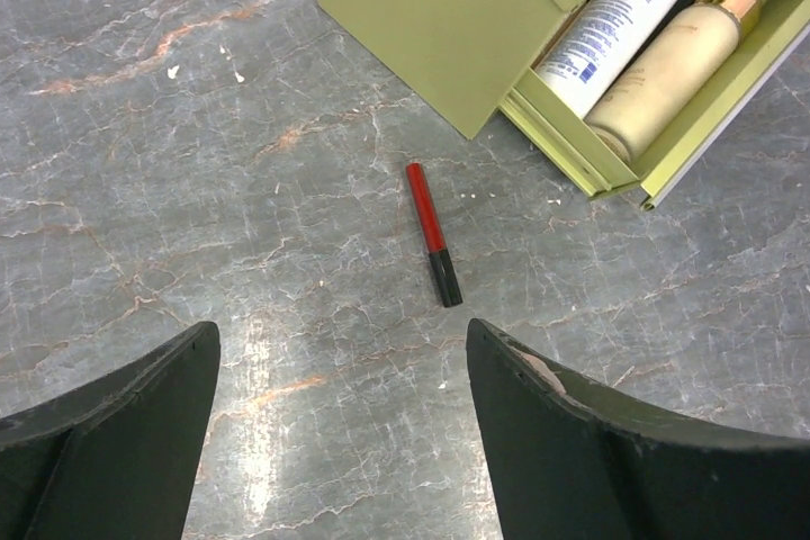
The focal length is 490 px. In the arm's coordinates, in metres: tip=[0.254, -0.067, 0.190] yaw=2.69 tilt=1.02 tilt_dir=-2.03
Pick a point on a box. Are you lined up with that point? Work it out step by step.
Box: at (460, 47)
Spot straight below the gripper: (339, 336)
Offset right in the picture ≈ 0.066 m
Offset up in the picture ≈ 0.157 m
Picture right, in the arm's axes = (cos(yaw), sin(yaw)) = (cos(2.69), sin(2.69)) = (-0.900, 0.436)
Picture up, in the arm's axes = (-sin(yaw), cos(yaw)) = (-0.436, -0.900)
Move = offset right * picture right + offset up * picture up = 0.066 * (-0.900, 0.436) + 0.157 * (-0.436, -0.900) = (-0.128, -0.113) m
New position = tip + move = (0.254, -0.067) + (-0.128, -0.113) = (0.126, -0.180) m
Length of the move = sqrt((-0.128)^2 + (-0.113)^2) = 0.171 m
Lined up (within 0.02 m)? 0.171 >= 0.02, so no
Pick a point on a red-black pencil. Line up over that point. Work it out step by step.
Red-black pencil: at (443, 275)
Spot straight below the gripper: (339, 336)
Offset right in the picture ≈ 0.068 m
Offset up in the picture ≈ 0.040 m
Picture right, in the arm's axes = (cos(yaw), sin(yaw)) = (cos(2.69), sin(2.69)) = (-0.900, 0.436)
Picture up, in the arm's axes = (-sin(yaw), cos(yaw)) = (-0.436, -0.900)
Move = offset right * picture right + offset up * picture up = 0.068 * (-0.900, 0.436) + 0.040 * (-0.436, -0.900) = (-0.079, -0.006) m
New position = tip + move = (0.254, -0.067) + (-0.079, -0.006) = (0.175, -0.073) m
Length of the move = sqrt((-0.079)^2 + (-0.006)^2) = 0.079 m
Lined up already (within 0.02 m)? 0.079 >= 0.02, so no
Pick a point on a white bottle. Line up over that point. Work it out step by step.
White bottle: at (606, 36)
Spot straight below the gripper: (339, 336)
Offset right in the picture ≈ 0.160 m
Offset up in the picture ≈ 0.177 m
Picture right, in the arm's axes = (cos(yaw), sin(yaw)) = (cos(2.69), sin(2.69)) = (-0.900, 0.436)
Picture up, in the arm's axes = (-sin(yaw), cos(yaw)) = (-0.436, -0.900)
Move = offset right * picture right + offset up * picture up = 0.160 * (-0.900, 0.436) + 0.177 * (-0.436, -0.900) = (-0.221, -0.090) m
New position = tip + move = (0.254, -0.067) + (-0.221, -0.090) = (0.033, -0.157) m
Length of the move = sqrt((-0.221)^2 + (-0.090)^2) = 0.239 m
Lined up already (within 0.02 m)? 0.239 >= 0.02, so no
